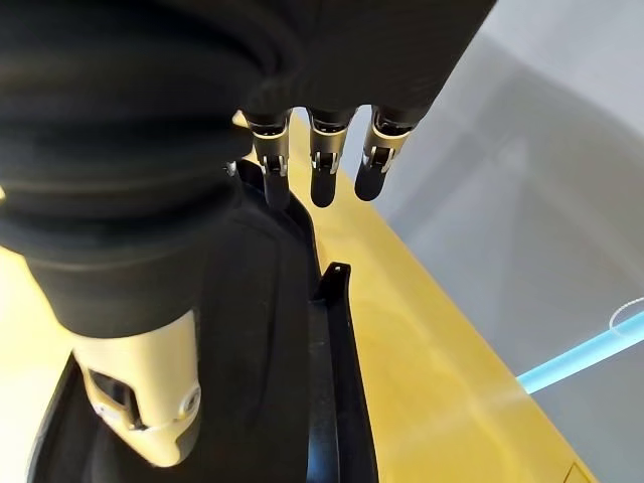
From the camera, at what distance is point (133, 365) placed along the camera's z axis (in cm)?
6.8

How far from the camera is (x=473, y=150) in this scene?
636mm

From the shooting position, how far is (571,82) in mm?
502

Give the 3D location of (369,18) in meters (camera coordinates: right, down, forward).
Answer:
(0.012, -0.045, 0.061)

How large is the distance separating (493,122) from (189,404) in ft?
2.303

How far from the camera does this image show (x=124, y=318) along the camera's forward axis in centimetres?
6.1

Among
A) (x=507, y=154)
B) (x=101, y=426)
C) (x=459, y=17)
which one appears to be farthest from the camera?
(x=507, y=154)

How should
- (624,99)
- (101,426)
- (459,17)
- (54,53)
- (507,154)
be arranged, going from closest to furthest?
(54,53)
(459,17)
(101,426)
(624,99)
(507,154)

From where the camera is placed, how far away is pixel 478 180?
644mm

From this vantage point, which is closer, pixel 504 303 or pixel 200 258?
pixel 200 258

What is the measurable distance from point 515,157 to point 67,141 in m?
0.706

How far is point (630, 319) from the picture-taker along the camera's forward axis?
51.8 cm

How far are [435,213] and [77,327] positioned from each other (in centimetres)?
75.5

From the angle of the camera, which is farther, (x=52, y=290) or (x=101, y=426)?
(x=101, y=426)

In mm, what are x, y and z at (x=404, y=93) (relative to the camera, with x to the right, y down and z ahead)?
(25, -43, 83)

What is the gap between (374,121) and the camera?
122 mm

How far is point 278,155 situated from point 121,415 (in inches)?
4.48

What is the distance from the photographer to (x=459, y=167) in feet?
2.173

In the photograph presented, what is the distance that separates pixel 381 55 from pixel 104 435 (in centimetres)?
15.7

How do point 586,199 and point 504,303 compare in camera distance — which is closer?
point 586,199

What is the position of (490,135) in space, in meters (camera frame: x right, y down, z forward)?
(0.351, -0.232, 0.607)

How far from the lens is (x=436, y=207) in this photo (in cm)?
72.1

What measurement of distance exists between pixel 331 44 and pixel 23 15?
51 millimetres
